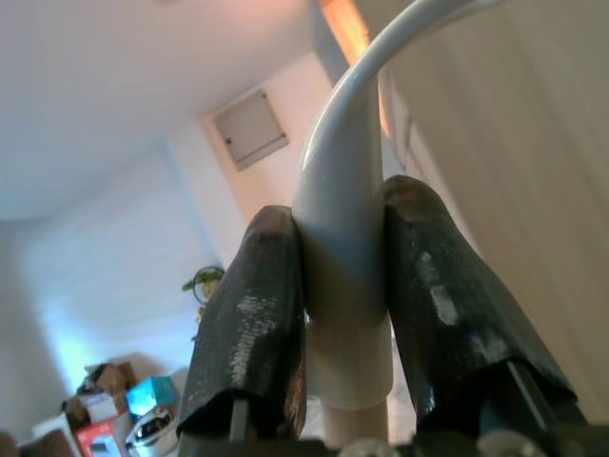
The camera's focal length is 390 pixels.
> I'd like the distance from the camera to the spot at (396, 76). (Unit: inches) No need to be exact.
27 inches.
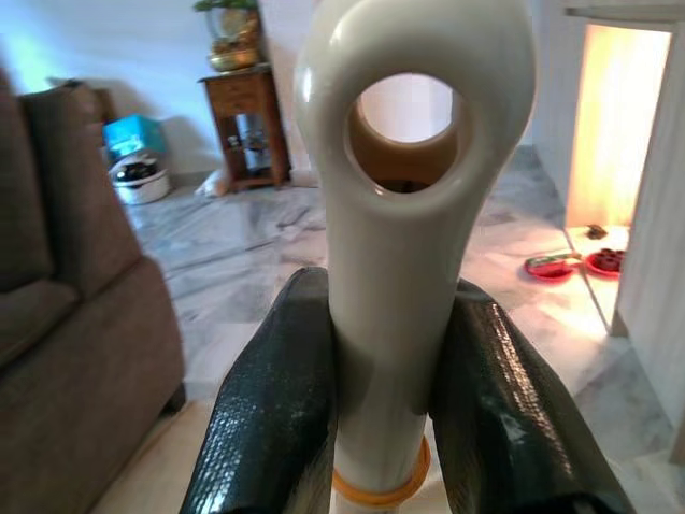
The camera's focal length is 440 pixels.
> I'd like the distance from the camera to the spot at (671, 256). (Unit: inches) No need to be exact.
33 inches.
